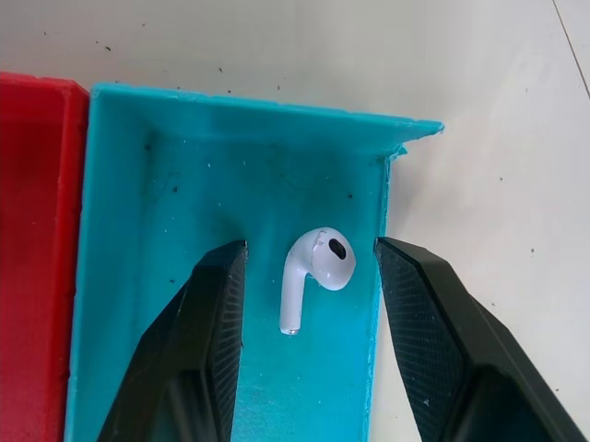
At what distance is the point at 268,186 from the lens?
0.117 metres

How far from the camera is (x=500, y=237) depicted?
5.17 inches

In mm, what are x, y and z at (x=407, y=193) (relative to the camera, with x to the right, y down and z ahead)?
(40, -9, 124)

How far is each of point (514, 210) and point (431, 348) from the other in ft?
0.294

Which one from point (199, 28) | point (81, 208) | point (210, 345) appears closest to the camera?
point (210, 345)

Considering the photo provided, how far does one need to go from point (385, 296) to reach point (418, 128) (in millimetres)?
44

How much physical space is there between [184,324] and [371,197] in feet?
0.257

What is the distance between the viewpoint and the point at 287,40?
0.119 metres

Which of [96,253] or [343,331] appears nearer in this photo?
[96,253]

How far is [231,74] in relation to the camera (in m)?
0.116

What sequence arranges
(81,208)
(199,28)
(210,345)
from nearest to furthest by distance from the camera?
(210,345)
(81,208)
(199,28)

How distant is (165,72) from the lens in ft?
0.370

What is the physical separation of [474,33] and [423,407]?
12.4 cm

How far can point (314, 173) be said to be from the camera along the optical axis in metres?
0.119

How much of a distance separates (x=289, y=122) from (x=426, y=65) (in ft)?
0.213

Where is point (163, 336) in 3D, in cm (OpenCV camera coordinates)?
(-2.2, 2.0, 6.3)

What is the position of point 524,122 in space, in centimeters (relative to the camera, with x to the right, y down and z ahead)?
(8.5, -3.6, 13.1)

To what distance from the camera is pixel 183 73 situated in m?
0.114

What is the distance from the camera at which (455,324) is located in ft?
0.205

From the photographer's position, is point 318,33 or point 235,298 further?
point 318,33

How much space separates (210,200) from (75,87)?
0.047 metres

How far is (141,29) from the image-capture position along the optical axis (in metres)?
0.112

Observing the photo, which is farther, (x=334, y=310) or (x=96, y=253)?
(x=334, y=310)
